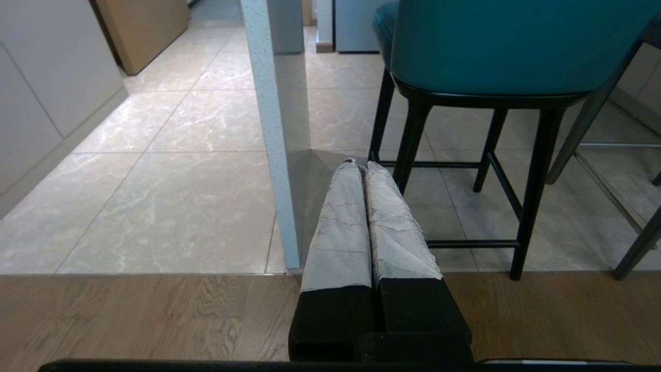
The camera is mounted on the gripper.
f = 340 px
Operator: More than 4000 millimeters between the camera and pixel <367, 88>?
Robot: No
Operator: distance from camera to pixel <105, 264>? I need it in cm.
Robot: 102.9 centimeters
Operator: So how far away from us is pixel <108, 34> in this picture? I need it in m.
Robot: 2.017 meters
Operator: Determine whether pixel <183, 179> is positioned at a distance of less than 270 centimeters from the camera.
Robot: Yes
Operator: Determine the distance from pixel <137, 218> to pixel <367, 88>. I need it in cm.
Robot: 137.4 centimeters
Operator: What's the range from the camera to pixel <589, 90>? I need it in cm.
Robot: 60.6 centimeters
